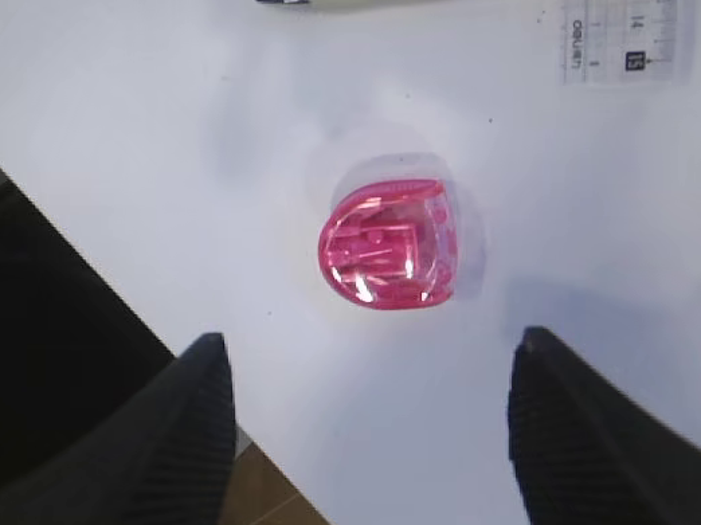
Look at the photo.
Robot, how far forward along the tool axis is the pink pencil sharpener at (387, 245) from your fingertips, in inches? Tell me briefly.
Roughly 2.7 inches ahead of the tips.
My fingers vs the pink pencil sharpener at (387, 245): how far apart, left to right, in inches? Tell me briefly.
Around 0.3 inches to the right.
